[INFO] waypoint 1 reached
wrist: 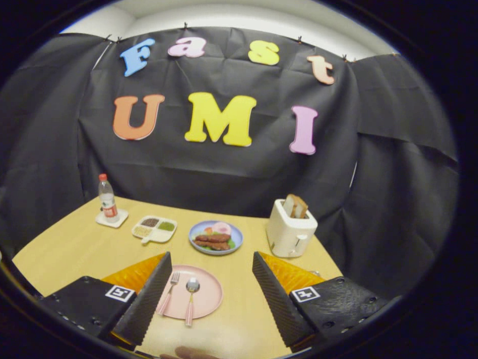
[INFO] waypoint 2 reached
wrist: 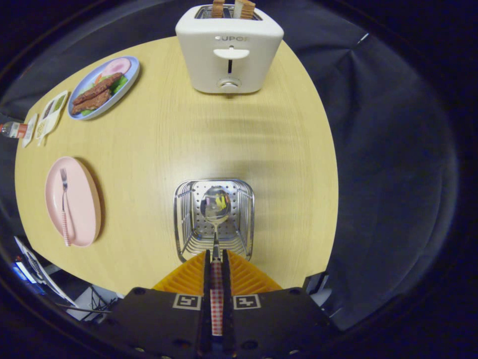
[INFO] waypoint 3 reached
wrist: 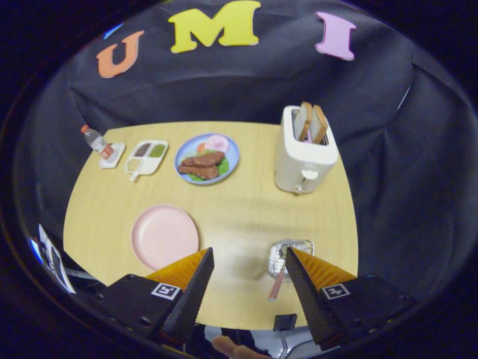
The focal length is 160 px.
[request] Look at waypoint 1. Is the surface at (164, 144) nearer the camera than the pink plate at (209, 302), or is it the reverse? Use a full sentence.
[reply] Of the surface at (164, 144) and the pink plate at (209, 302), the lower depth value goes to the pink plate at (209, 302).
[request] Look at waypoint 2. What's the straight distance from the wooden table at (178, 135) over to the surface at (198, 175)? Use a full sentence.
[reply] The straight-line distance between the wooden table at (178, 135) and the surface at (198, 175) is 86 millimeters.
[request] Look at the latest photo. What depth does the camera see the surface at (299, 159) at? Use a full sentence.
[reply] The range from the camera to the surface at (299, 159) is 305 millimeters.
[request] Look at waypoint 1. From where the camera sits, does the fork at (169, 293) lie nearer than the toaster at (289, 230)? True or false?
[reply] True.
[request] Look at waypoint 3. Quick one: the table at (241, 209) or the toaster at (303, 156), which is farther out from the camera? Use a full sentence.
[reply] Given the toaster at (303, 156) and the table at (241, 209), the farther one from the lens is the table.
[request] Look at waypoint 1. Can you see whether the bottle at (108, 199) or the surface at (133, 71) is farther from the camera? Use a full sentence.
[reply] When the bottle at (108, 199) and the surface at (133, 71) are compared by camera distance, the farther is the surface at (133, 71).
